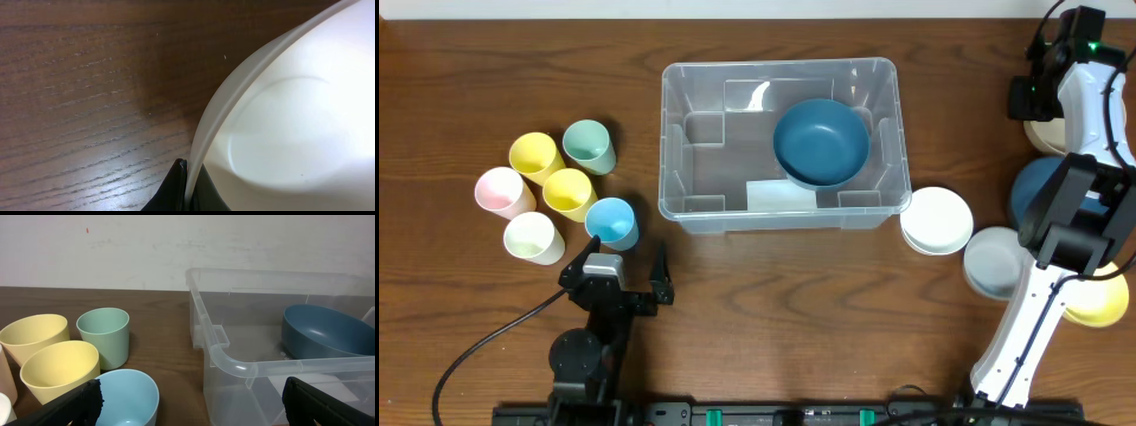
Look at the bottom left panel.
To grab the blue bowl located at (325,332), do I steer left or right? Right.
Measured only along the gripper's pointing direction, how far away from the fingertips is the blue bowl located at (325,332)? Around 28.2 cm.
